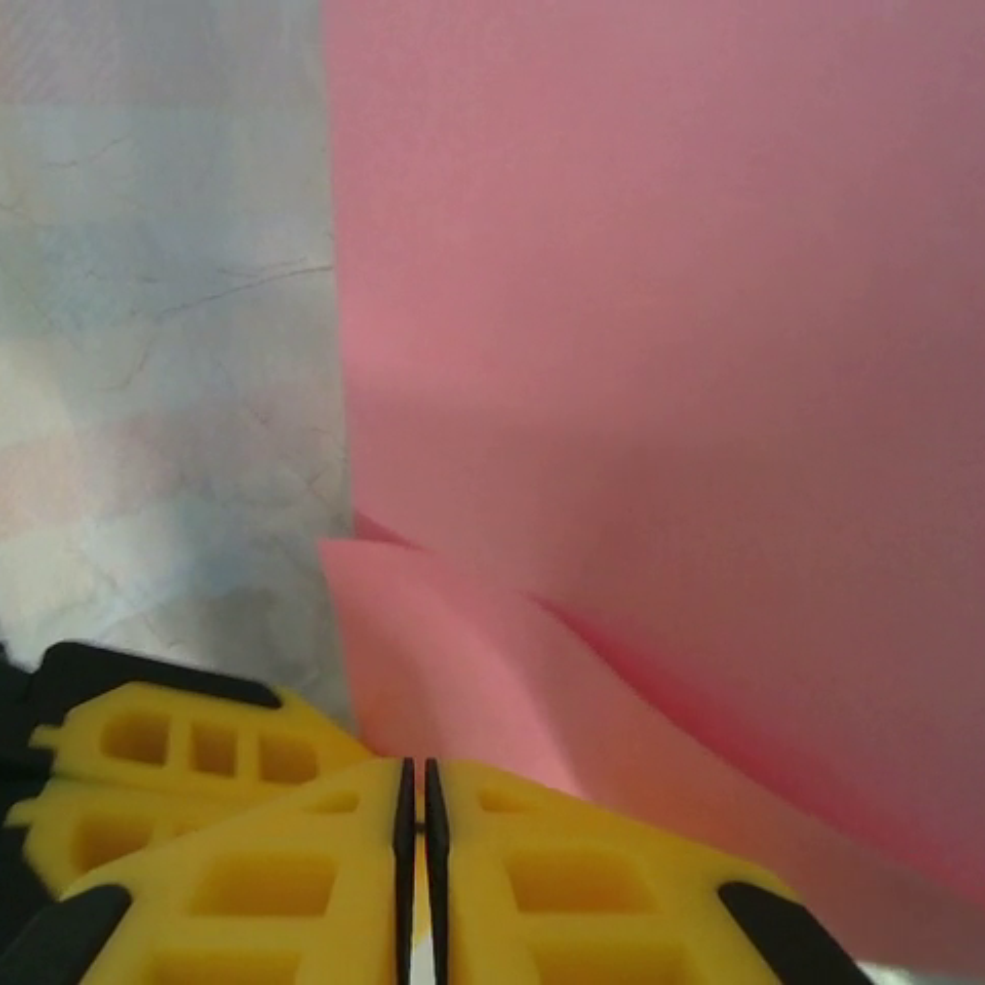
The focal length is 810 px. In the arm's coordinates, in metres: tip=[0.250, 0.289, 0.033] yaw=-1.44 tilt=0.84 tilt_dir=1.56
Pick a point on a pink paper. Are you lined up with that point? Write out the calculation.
Pink paper: at (464, 672)
Spot straight below the gripper: (549, 715)
Gap right in the picture ≈ -0.015 m
Gap up in the picture ≈ 0.000 m
Picture right, in the arm's axes = (cos(yaw), sin(yaw)) = (cos(-1.44), sin(-1.44)) = (0.130, -0.991)
Picture up, in the arm's axes = (-sin(yaw), cos(yaw)) = (0.991, 0.130)
Move = gap right × picture right + gap up × picture up = -0.015 × (0.130, -0.991) + 0.000 × (0.991, 0.130) = (-0.002, 0.015) m
Target = tip + move = (0.250, 0.289) + (-0.002, 0.015) = (0.248, 0.304) m
Length of the move = √((-0.002)² + 0.015²) = 0.015 m
Lined up (within 0.02 m)? 0.015 < 0.02, so yes
